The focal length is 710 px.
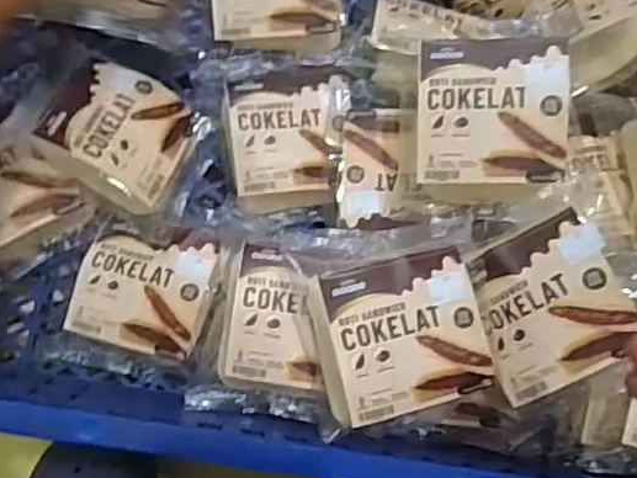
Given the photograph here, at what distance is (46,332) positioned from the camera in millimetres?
499

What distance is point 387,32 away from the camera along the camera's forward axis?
1.610 ft

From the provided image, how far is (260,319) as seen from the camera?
0.44m

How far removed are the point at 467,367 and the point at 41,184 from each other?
303 mm

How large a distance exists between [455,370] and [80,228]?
27.2cm

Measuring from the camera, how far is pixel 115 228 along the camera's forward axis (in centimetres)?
49.4

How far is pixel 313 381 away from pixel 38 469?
1.000 ft

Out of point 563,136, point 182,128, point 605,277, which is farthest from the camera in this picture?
point 182,128

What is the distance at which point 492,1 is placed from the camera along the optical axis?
538 mm

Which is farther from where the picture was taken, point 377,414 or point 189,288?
point 189,288

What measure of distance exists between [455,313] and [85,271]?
248 millimetres

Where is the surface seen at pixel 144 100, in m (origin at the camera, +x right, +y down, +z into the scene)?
(-0.120, -0.095, 0.492)

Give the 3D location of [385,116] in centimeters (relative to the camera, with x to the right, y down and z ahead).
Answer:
(4.6, -8.5, 50.5)

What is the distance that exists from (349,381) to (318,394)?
41 mm

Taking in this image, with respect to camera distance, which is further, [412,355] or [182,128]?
[182,128]

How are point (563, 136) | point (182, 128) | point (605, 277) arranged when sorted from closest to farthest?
point (605, 277) < point (563, 136) < point (182, 128)

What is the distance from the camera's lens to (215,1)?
51.9 cm

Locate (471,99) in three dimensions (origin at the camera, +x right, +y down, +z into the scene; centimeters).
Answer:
(9.3, -8.5, 44.6)

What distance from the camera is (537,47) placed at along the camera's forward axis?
44.6cm

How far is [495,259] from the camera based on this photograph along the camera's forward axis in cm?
43.1

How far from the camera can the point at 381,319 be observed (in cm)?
41.2

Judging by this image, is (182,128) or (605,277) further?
(182,128)

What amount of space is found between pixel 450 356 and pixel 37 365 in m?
0.29
